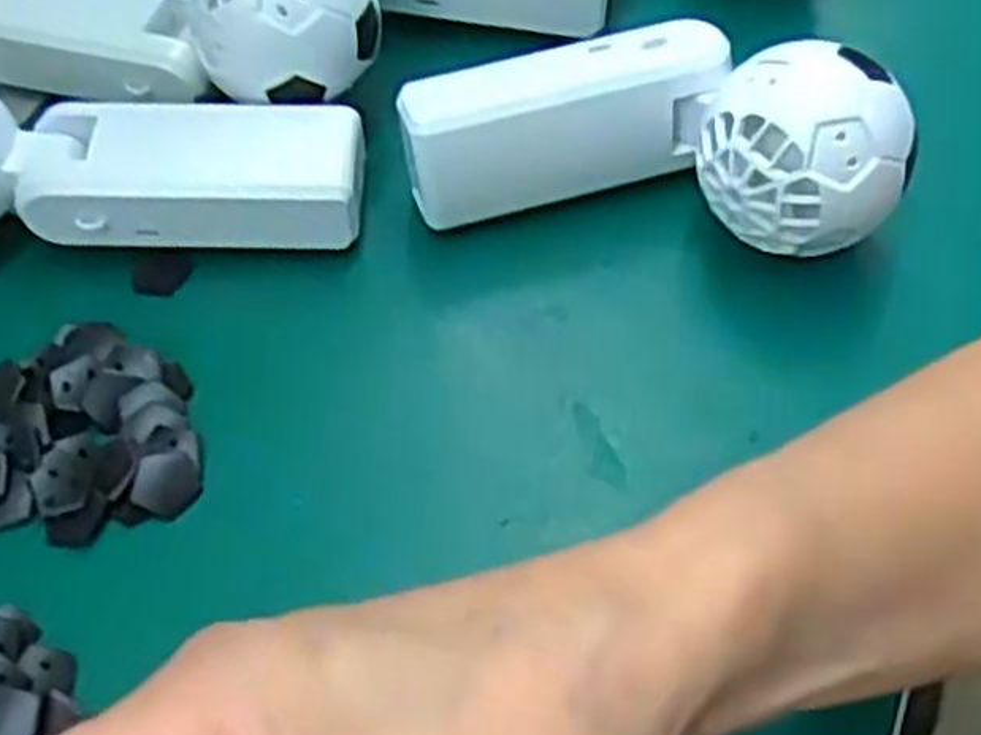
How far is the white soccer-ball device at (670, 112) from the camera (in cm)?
35.7
